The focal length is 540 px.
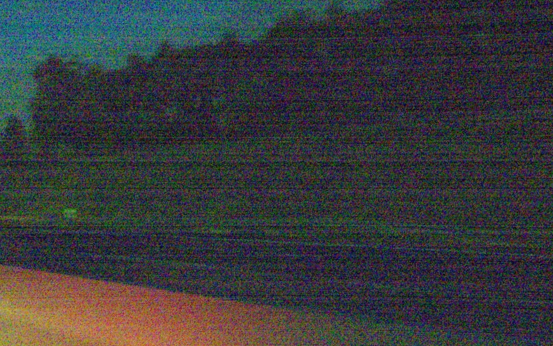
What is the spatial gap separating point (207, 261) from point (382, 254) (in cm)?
525

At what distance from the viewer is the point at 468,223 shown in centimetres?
2335

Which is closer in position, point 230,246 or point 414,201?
point 230,246

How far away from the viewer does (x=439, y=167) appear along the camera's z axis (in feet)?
95.4

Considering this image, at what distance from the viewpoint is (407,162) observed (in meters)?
31.2

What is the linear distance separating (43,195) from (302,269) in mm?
47843

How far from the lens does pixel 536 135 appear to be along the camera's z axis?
2857 cm

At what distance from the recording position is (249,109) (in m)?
64.7

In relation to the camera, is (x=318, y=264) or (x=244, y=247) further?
(x=244, y=247)

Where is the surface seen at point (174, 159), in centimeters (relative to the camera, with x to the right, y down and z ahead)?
(-929, -122, 4875)

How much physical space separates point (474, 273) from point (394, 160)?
2055 centimetres

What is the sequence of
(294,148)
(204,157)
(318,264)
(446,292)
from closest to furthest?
(446,292)
(318,264)
(294,148)
(204,157)

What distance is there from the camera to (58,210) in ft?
156

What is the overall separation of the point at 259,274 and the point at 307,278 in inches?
46.8

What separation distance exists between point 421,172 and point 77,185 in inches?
1417

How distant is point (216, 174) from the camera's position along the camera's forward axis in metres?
40.9

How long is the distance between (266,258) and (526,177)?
1474cm

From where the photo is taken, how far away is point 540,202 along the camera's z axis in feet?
74.7

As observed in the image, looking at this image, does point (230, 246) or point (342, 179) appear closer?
point (230, 246)

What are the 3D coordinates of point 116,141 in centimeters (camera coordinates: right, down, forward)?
(-2284, -430, 7653)

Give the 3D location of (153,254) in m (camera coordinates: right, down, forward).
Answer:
(-3.99, 2.56, 17.32)

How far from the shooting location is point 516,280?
10.6m

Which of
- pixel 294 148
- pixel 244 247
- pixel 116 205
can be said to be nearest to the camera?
pixel 244 247
